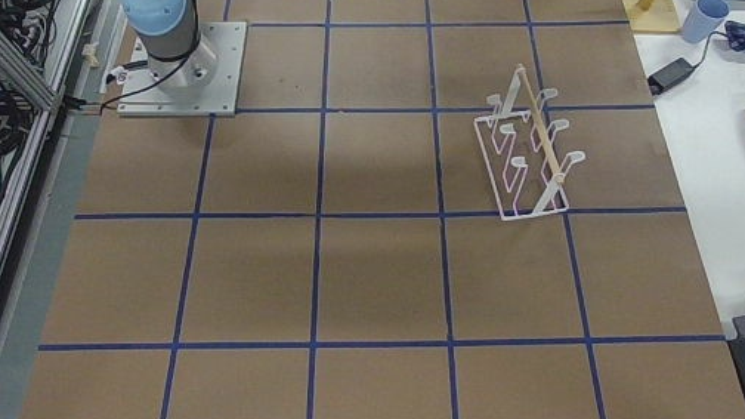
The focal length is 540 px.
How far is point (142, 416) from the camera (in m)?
0.89
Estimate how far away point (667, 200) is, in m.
1.07
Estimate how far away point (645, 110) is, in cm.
117.5
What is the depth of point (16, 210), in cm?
178.7
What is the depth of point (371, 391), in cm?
90.9
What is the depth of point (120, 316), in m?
0.97
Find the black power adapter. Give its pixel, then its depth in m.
(668, 76), 1.284 m
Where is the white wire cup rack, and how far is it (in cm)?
(518, 135), 114.5 cm
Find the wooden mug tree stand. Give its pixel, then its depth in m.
(652, 5), 1.391 m
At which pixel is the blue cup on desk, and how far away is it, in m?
(708, 11), 1.306 m
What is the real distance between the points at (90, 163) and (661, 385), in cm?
114.9
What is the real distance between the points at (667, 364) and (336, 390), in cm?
56.4
